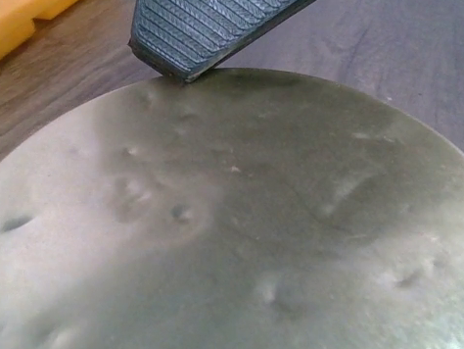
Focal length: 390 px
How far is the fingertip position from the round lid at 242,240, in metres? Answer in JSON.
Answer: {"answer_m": 0.050}
